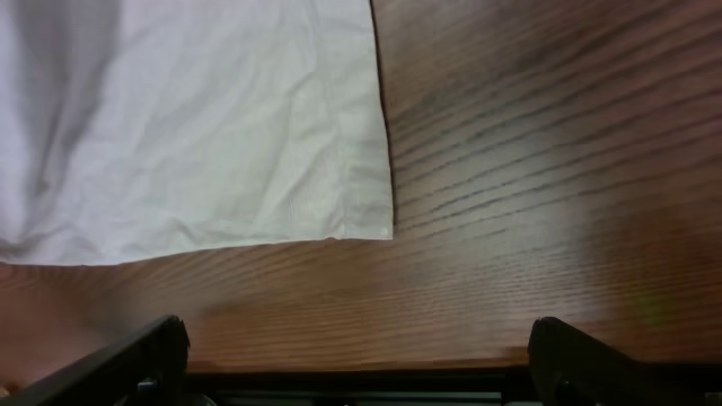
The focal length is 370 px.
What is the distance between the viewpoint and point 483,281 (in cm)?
22.5

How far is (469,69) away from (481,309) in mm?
153

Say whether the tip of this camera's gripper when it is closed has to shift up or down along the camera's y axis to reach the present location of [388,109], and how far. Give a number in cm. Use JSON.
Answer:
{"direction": "up", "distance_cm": 8.1}

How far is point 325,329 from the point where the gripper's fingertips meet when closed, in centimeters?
22.2

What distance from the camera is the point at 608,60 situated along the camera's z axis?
14.5 cm

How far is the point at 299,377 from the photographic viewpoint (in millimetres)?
357

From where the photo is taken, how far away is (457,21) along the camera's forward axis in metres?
0.155

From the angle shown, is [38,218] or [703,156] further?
[38,218]

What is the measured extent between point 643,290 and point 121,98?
32.6cm

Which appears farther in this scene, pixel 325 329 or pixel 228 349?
pixel 228 349

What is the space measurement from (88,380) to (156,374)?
2.1 cm

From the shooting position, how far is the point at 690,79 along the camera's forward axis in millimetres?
141

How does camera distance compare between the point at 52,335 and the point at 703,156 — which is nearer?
the point at 703,156

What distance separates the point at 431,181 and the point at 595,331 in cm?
13.9

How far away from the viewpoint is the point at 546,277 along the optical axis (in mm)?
210

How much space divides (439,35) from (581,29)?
0.055 metres

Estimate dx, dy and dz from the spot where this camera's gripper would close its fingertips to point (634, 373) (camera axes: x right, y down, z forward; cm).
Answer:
(4.8, -0.5, -3.2)

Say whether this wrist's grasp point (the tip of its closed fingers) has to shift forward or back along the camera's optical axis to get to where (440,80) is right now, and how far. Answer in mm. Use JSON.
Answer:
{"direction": "forward", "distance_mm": 75}

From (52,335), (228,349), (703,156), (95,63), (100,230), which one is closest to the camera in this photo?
(703,156)

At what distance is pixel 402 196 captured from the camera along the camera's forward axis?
0.689 ft

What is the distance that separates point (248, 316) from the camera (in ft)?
1.071

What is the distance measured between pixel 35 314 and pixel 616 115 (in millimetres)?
658

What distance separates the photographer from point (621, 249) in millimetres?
187

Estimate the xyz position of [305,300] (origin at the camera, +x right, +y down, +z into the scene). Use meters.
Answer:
(-0.042, 0.078, 0.290)

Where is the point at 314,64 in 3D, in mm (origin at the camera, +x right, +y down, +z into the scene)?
(-22, -69, 184)

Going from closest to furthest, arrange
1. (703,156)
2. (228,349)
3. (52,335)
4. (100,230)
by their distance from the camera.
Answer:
(703,156) → (100,230) → (228,349) → (52,335)

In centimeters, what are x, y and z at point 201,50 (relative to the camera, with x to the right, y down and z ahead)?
(-8.5, -8.2, 19.8)
